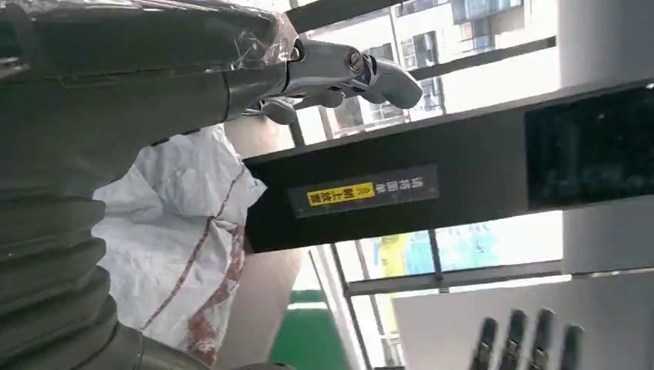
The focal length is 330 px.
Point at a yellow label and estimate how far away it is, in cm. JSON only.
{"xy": [342, 194], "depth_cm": 47.1}
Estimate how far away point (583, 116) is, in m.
0.372
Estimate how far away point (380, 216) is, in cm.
47.4
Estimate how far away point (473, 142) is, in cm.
40.8
